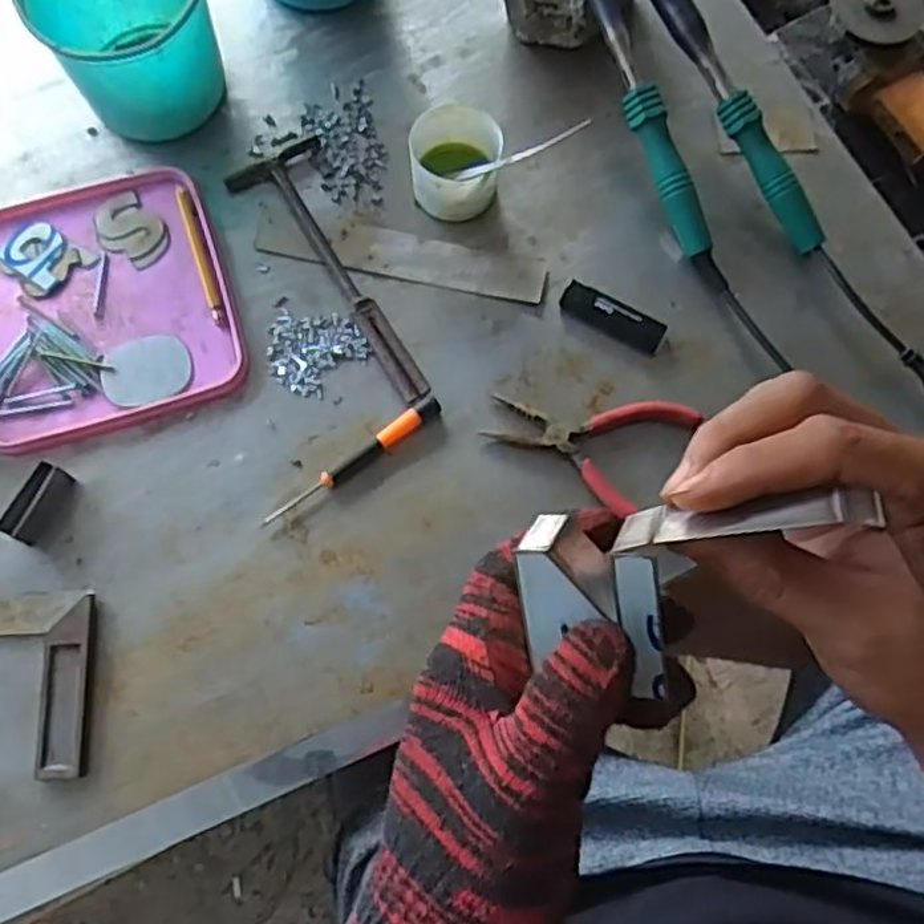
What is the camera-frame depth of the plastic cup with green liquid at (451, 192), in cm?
60.8
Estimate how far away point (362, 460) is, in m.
0.554
